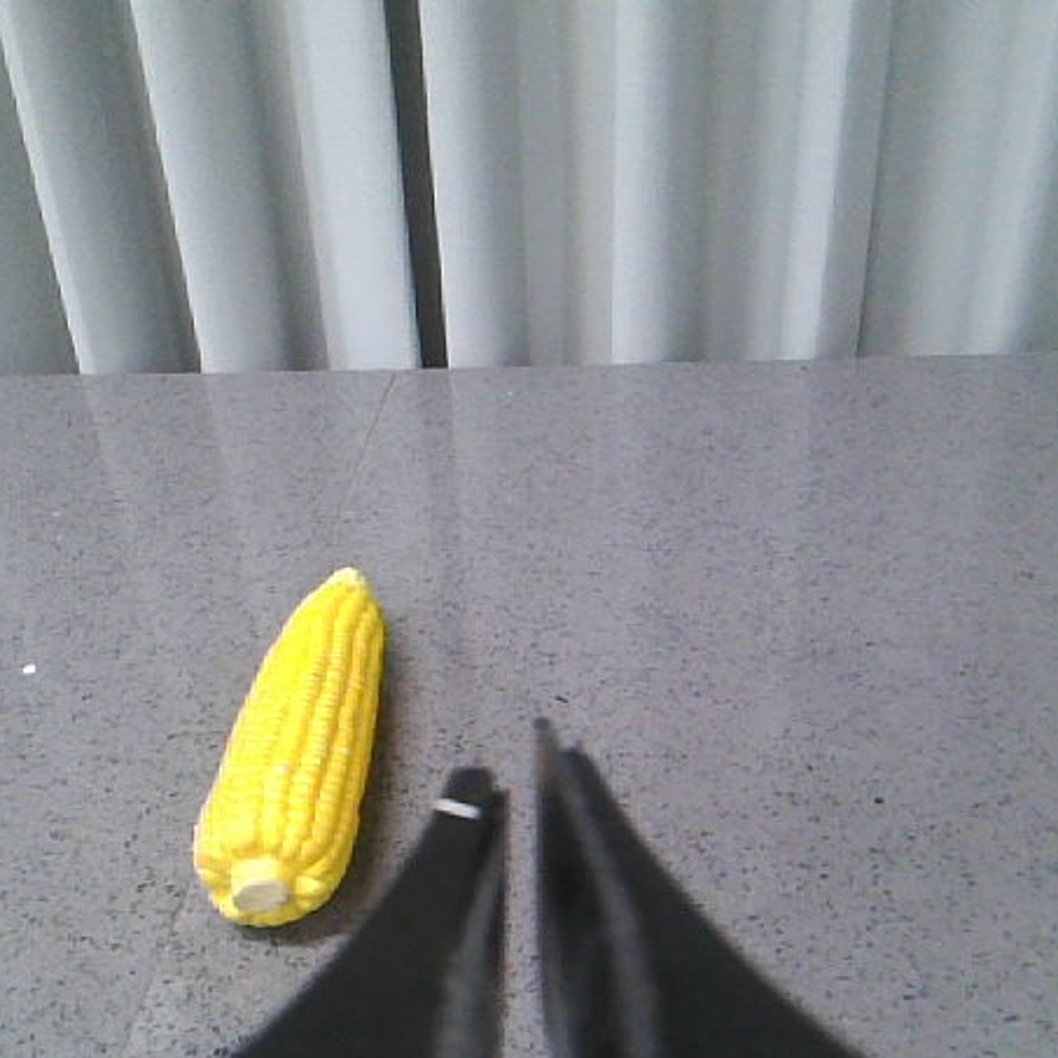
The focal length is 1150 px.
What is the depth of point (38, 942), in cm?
37.2
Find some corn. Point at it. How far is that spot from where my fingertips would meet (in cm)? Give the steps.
Where the fingertips would meet: pixel (533, 849), depth ≈ 11.7 cm
Corn: pixel (274, 830), depth ≈ 35.1 cm
Ahead = object depth - fingertip depth = 35.1 - 11.7 = 23.4 cm
Right of the fingertips ≈ -7.3 cm
Down from the fingertips ≈ 5.8 cm
Total distance = √(ahead² + right² + down²) = √(23.4² + (-7.3)² + 5.8²) = 25.2 cm
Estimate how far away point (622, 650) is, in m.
0.494
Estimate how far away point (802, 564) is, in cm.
54.7
